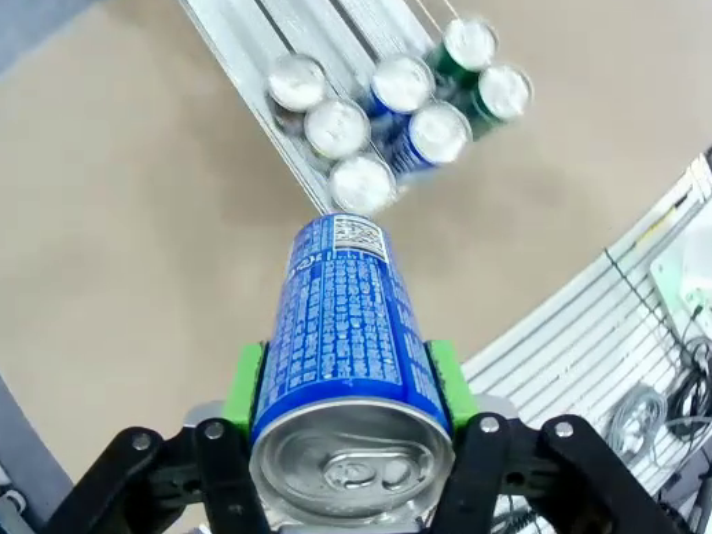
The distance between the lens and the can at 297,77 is 406 mm.
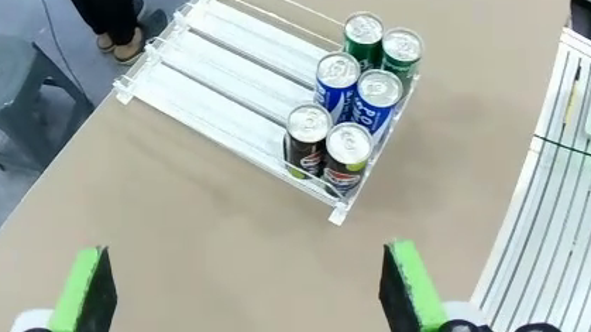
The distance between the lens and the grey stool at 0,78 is 1368 mm.
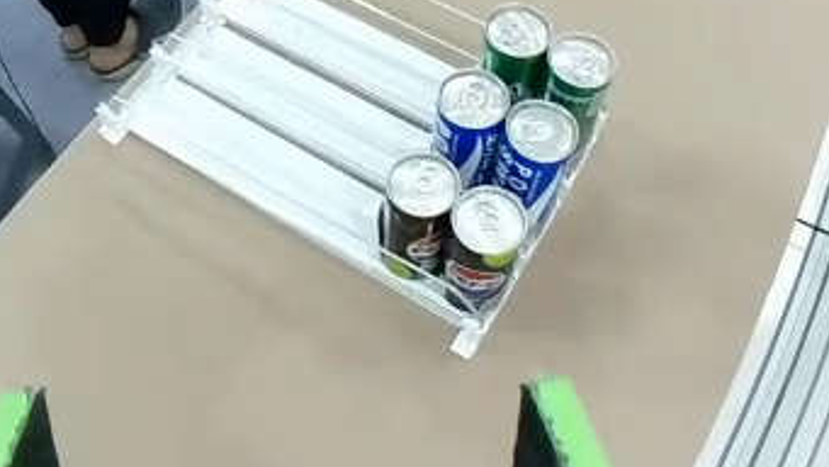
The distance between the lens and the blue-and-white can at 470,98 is 608 mm.
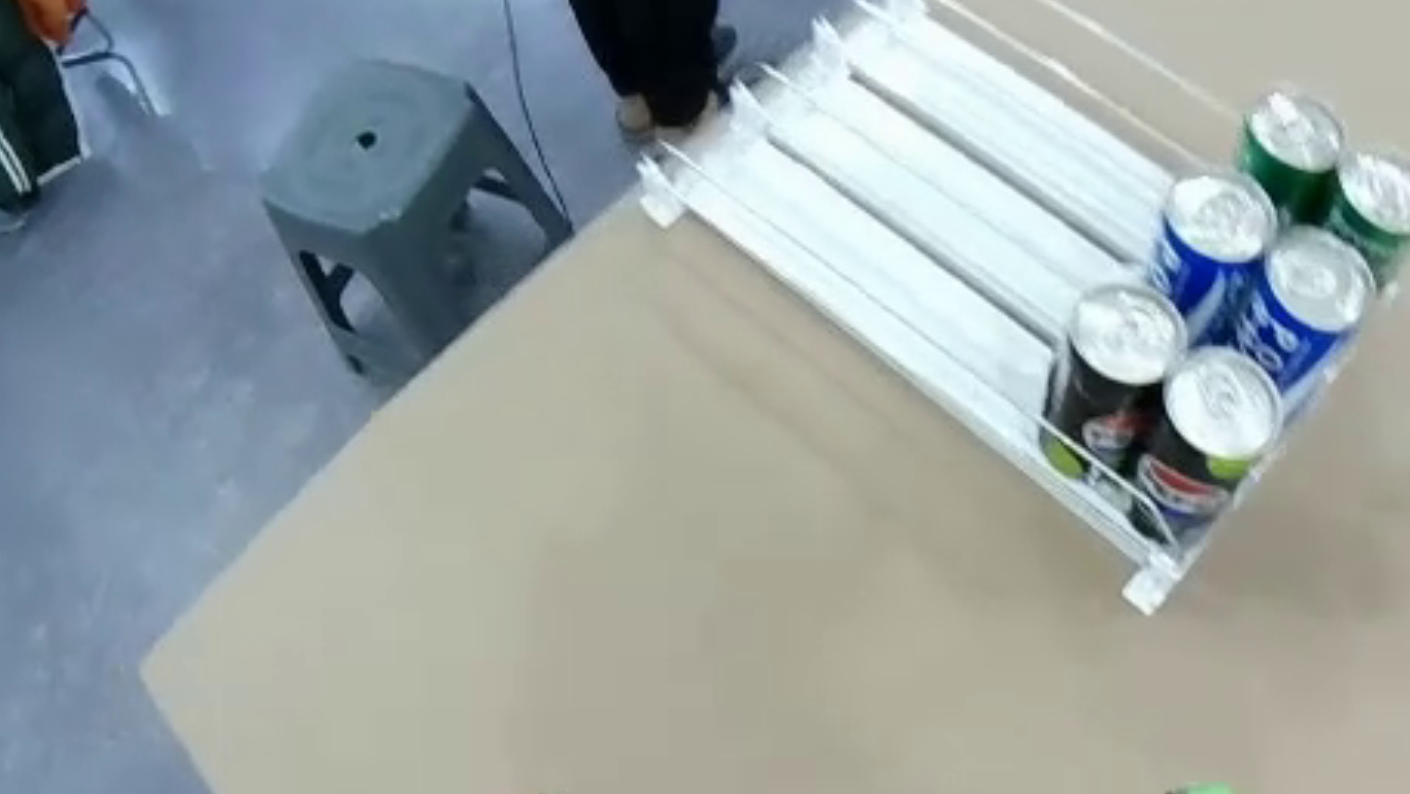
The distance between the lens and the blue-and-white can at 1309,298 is 462 mm.
